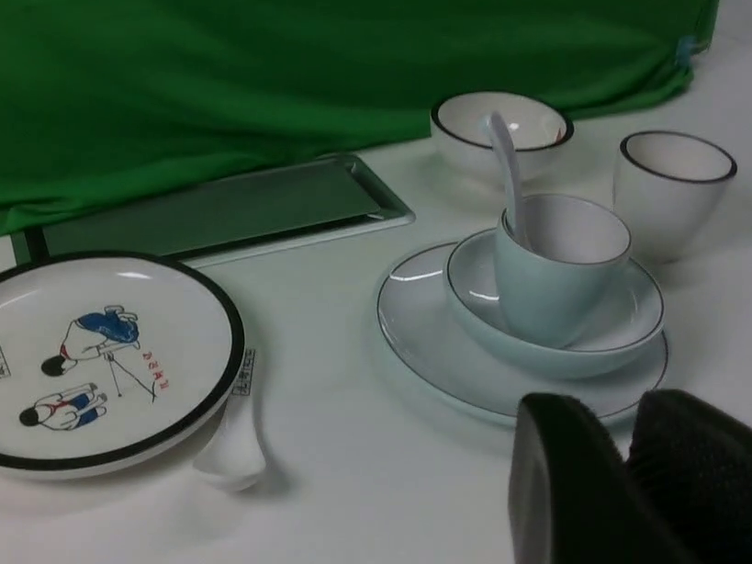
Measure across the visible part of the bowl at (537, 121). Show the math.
Actual size ≈ 10.9 cm
Edge pixels: (432, 138), (570, 138)
Size in pixels = 570 − 432 = 138 px
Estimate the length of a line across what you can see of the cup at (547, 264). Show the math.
Actual size ≈ 6.7 cm
Edge pixels: (496, 239), (604, 293)
Size in pixels = √((604 − 496)² + (293 − 239)²) = 121 px
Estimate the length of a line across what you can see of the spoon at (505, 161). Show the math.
Actual size ≈ 8.5 cm
Edge pixels: (494, 112), (525, 247)
Size in pixels = √((525 − 494)² + (247 − 112)²) = 139 px
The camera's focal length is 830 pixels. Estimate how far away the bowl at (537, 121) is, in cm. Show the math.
Depth = focal length × actual size ÷ size in pixels = 830 × 10.9 ÷ 138 = 65.6 cm
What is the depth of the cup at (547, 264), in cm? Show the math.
Depth = focal length × actual size ÷ size in pixels = 830 × 6.7 ÷ 121 = 46.0 cm
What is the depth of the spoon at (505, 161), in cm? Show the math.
Depth = focal length × actual size ÷ size in pixels = 830 × 8.5 ÷ 139 = 50.8 cm
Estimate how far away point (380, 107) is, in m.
0.743
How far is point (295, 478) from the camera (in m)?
0.440
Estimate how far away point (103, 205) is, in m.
0.646
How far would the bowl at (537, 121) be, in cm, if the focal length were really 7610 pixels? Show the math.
Depth = focal length × actual size ÷ size in pixels = 7610 × 10.9 ÷ 138 = 601.1 cm
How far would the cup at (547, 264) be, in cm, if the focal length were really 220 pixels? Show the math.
Depth = focal length × actual size ÷ size in pixels = 220 × 6.7 ÷ 121 = 12.2 cm
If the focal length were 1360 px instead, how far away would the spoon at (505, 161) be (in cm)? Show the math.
Depth = focal length × actual size ÷ size in pixels = 1360 × 8.5 ÷ 139 = 83.2 cm
